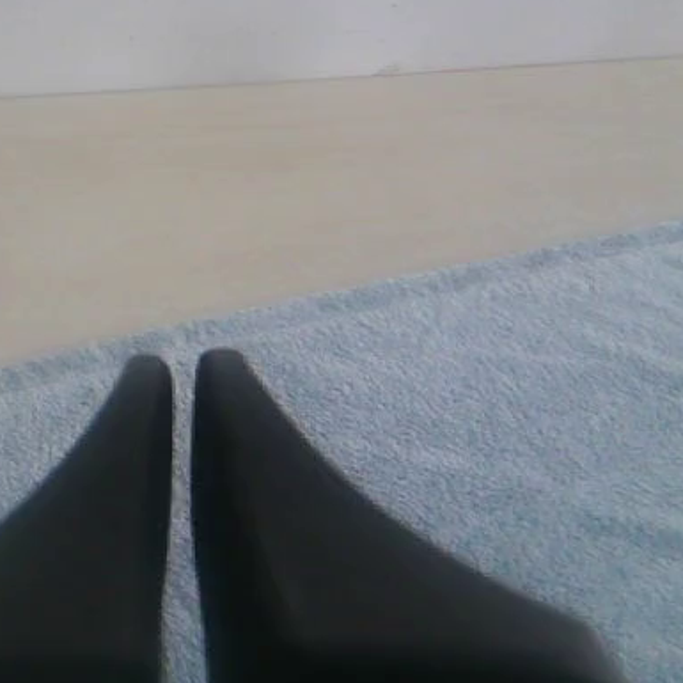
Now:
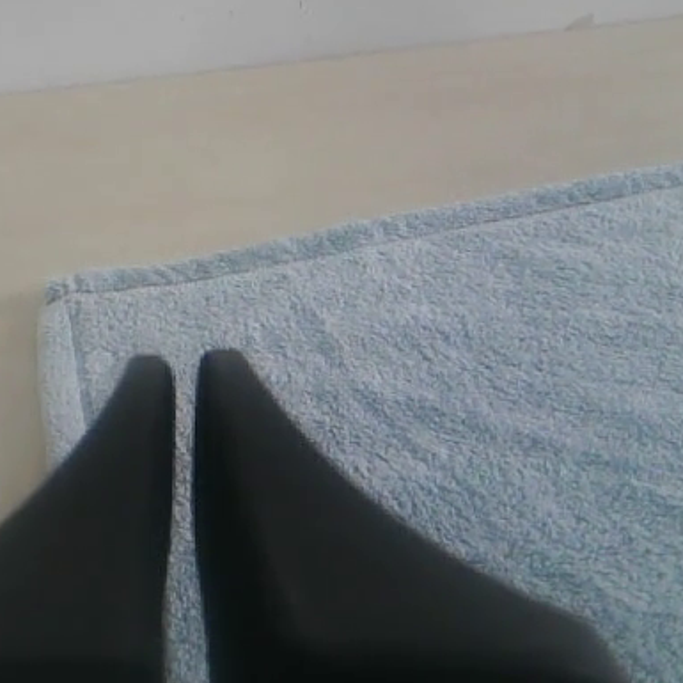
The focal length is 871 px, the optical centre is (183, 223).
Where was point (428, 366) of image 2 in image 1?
hidden
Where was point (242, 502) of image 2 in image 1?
on the gripper
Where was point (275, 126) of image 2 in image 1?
[93, 186]
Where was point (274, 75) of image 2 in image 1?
[95, 112]
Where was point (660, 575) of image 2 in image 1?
out of view
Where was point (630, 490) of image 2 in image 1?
hidden
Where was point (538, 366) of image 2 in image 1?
hidden
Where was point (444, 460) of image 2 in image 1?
hidden
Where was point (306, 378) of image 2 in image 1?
hidden
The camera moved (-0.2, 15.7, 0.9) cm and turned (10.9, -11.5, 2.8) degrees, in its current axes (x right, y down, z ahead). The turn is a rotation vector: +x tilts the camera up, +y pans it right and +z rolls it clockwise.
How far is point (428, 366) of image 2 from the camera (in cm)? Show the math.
Same point in image 1: hidden, so can't triangulate
Estimated depth: about 38.7 cm
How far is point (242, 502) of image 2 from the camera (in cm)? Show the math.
Same point in image 1: it moves with the camera, so can't triangulate
Estimated depth: about 7.7 cm
